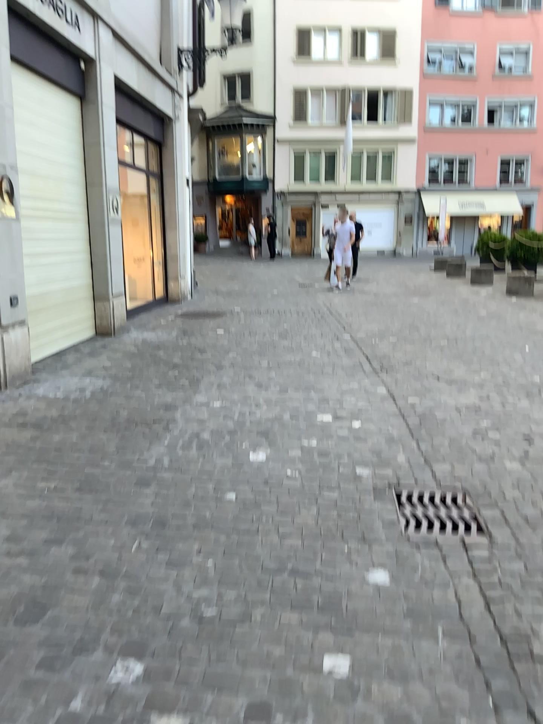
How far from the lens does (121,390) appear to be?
4.83 m

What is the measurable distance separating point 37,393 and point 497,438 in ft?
11.2

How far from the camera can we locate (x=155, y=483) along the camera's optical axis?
10.3ft

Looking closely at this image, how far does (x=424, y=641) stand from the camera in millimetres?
1959

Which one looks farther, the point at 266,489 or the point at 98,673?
the point at 266,489

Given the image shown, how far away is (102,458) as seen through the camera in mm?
3465

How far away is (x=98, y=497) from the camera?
2.96 m

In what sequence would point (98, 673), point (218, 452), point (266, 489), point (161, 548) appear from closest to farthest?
point (98, 673), point (161, 548), point (266, 489), point (218, 452)

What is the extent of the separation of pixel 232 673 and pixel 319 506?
125 centimetres

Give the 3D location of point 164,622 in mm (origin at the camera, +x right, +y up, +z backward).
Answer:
(-358, -903, -2023)

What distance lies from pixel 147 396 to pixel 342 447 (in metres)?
1.71

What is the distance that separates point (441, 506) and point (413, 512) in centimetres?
17

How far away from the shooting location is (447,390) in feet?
16.3

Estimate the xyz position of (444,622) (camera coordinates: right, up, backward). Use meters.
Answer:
(0.60, -0.92, -2.06)

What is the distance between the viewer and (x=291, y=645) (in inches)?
75.4

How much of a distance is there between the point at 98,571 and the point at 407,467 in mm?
1882

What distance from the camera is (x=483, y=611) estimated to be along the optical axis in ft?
6.99

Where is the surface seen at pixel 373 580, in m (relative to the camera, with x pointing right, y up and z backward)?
(0.40, -0.87, -2.32)

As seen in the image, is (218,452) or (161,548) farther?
(218,452)

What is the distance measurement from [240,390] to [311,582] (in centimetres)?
271

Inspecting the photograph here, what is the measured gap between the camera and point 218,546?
2.55 meters

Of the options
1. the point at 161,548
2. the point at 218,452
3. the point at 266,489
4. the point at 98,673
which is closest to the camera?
the point at 98,673
